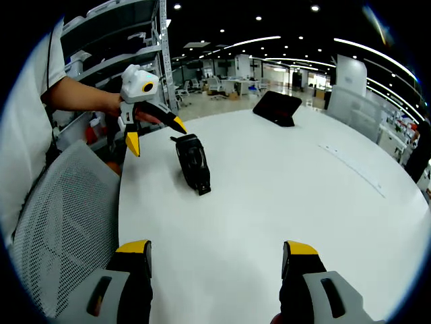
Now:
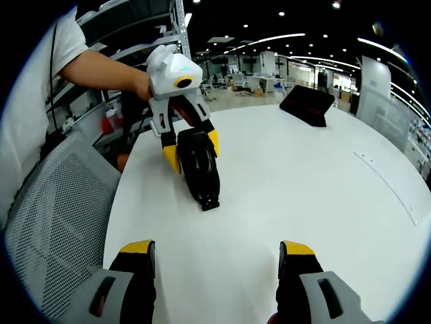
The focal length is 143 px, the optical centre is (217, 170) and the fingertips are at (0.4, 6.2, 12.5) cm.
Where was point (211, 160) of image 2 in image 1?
[203, 158]
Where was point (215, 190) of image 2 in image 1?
[207, 179]
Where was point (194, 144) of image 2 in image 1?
[191, 146]
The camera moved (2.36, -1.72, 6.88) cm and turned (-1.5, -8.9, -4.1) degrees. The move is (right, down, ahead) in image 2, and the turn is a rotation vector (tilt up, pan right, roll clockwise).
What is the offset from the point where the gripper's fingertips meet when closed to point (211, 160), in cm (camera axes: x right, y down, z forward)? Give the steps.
Match in image 1: (203, 158)
Lens distortion: small
Without the rotation = (203, 158) rotated by (1.5, 8.9, 4.1) degrees = (226, 154)
Shift in x = 226 - 211 = 15 px
Pixels from centre = 226 - 217 = 9 px
Depth = (focal length * move right - pixels from centre * move ahead) / shift = (143 * 2.36 - 9 * 6.88) / 15 = (337.48 - 61.92) / 15 = 275.56 / 15 = 18.4 cm
Right of the camera = (x - centre x) * depth / focal length = (211 - 217) * 18.4 / 143 = -0.8 cm
Down from the camera = (y - centre y) * depth / focal length = (160 - 170) * 18.4 / 143 = -1.3 cm
Offset = (right, down, depth) - fingertips = (-0.8, -1.3, 18.4) - (0.4, 6.2, 12.5) = (-1.2, -7.5, 5.9) cm
Between the fingers? no
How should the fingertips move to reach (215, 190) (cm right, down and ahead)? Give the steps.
Match in image 1: (207, 179)
Lens distortion: small
Without the rotation = (207, 179) rotated by (1.5, 8.9, 4.1) degrees = (229, 175)
Shift in y = 175 - 190 = -15 px
Pixels from centre = 175 - 170 = 5 px
Depth = (focal length * move down - pixels from centre * move ahead) / shift = (143 * (-1.72) - 5 * 6.88) / (-15) = (-245.96 - 34.4) / (-15) = -280.36 / (-15) = 18.7 cm
Right of the camera = (x - centre x) * depth / focal length = (215 - 217) * 18.7 / 143 = -0.3 cm
Down from the camera = (y - centre y) * depth / focal length = (190 - 170) * 18.7 / 143 = 2.6 cm
Offset = (right, down, depth) - fingertips = (-0.3, 2.6, 18.7) - (0.4, 6.2, 12.5) = (-0.7, -3.6, 6.2) cm
Between the fingers? no
